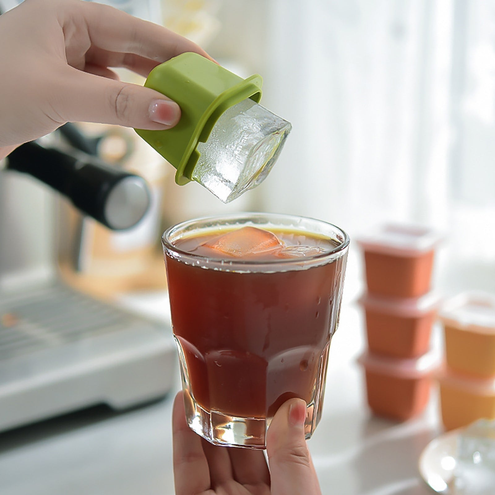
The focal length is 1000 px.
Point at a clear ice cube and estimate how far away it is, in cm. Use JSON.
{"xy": [240, 149], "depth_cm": 44.0}
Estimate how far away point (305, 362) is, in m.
0.455
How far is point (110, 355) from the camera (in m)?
0.661
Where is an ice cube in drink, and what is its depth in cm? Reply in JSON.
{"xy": [244, 242], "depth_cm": 45.5}
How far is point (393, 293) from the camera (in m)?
0.670
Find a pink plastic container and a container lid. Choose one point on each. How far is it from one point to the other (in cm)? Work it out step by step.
Pink plastic container: pixel (399, 260), depth ≈ 65.4 cm
Container lid: pixel (400, 239), depth ≈ 67.8 cm
Gap across the image ≈ 1.4 cm
Depth gap = 67.8 - 65.4 = 2.4 cm
Total distance = √(gap across the image² + depth gap²) = √(1.4² + 2.4²) = 2.8 cm
